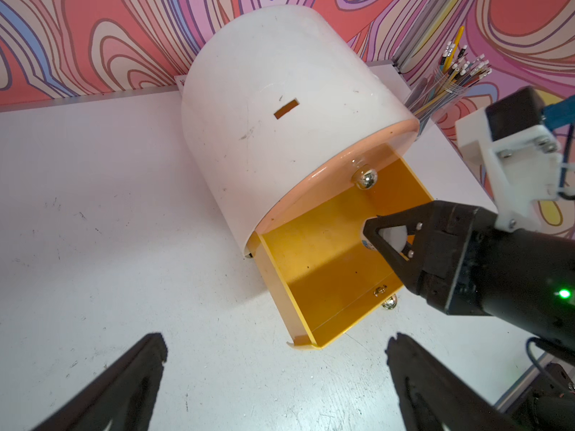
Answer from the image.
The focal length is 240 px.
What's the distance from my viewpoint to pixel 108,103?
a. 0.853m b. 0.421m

b

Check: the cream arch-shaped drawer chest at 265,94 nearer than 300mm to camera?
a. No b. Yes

b

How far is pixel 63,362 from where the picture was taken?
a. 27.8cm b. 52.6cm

a

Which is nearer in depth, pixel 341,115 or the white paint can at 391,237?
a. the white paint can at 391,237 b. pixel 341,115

b

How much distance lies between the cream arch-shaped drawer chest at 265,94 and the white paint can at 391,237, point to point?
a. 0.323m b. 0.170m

b

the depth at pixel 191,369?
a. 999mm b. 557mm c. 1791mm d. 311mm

d

